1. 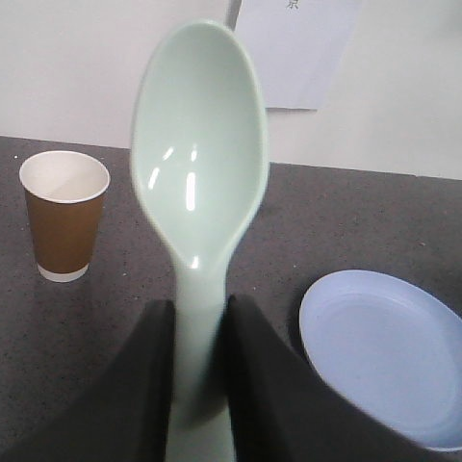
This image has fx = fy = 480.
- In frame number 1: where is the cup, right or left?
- left
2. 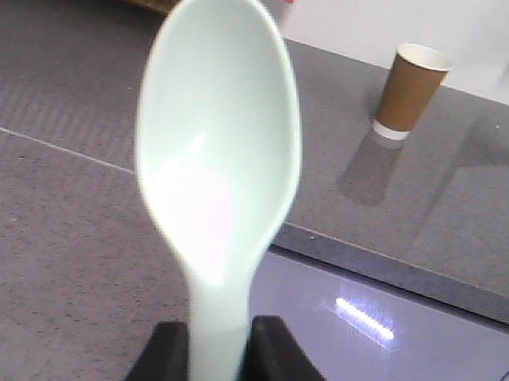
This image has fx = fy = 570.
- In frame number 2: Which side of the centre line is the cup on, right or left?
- right
